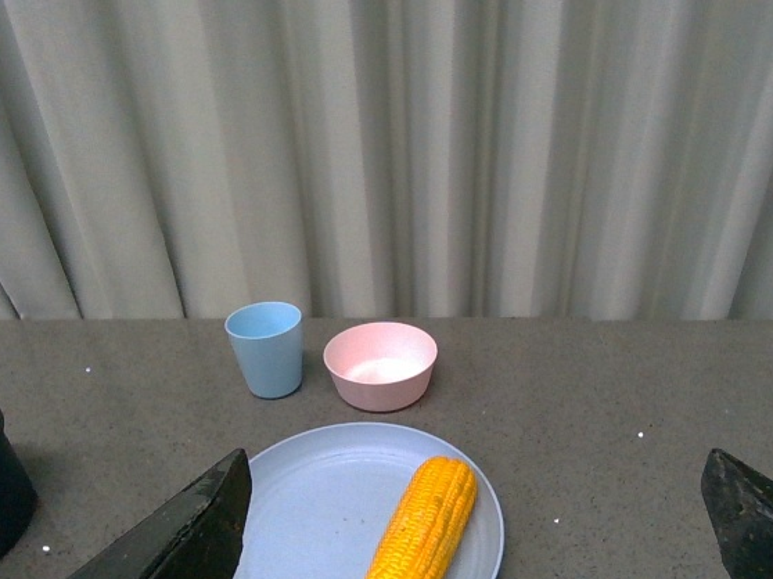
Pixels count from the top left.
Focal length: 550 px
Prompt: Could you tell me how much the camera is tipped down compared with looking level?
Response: 25°

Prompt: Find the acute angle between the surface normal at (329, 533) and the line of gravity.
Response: 2°

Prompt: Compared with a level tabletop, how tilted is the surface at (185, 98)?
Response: 88°

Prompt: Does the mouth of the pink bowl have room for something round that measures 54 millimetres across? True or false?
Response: true

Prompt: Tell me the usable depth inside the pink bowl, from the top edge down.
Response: 40 millimetres

